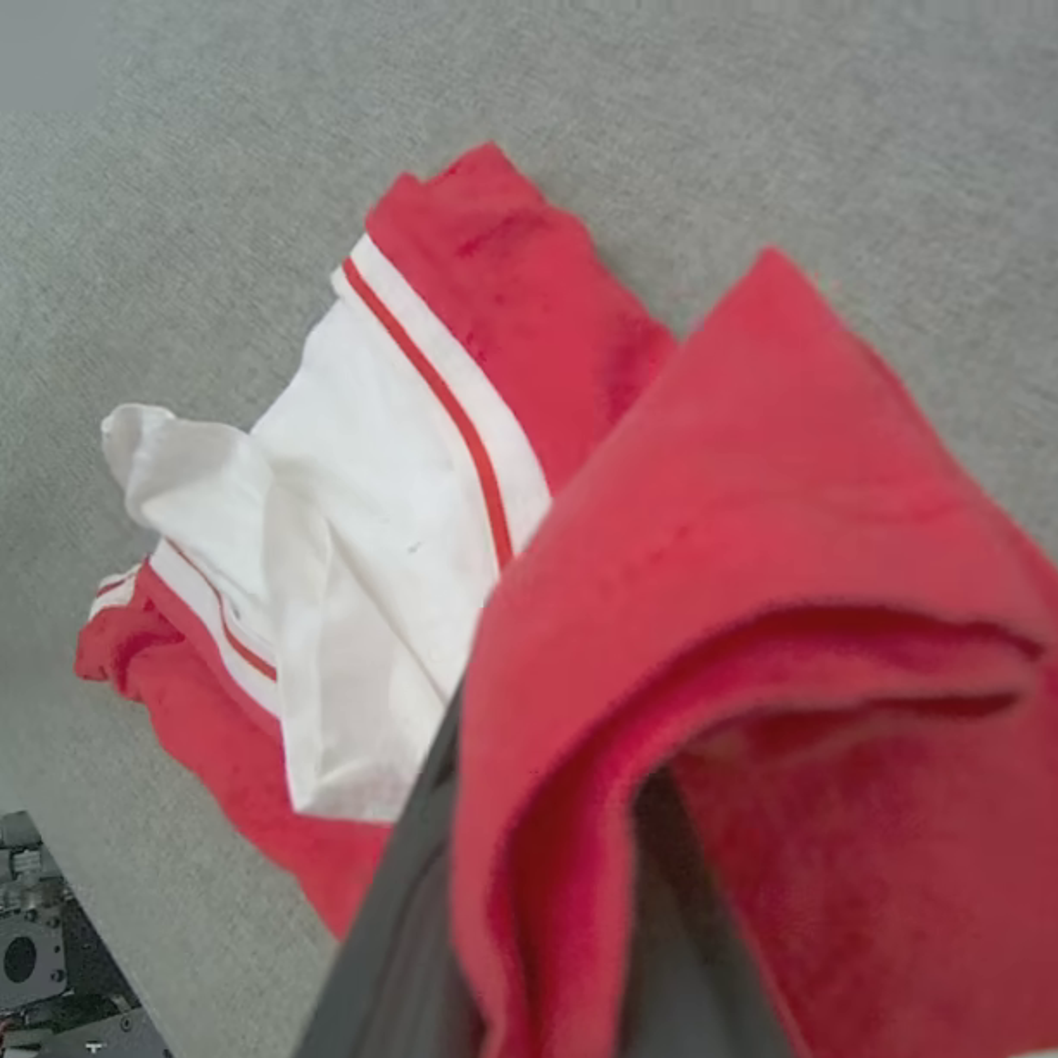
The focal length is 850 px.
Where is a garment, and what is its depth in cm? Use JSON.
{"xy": [342, 520], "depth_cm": 20.3}
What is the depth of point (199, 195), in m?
0.29
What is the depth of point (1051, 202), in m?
0.18
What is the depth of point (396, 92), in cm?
26.7
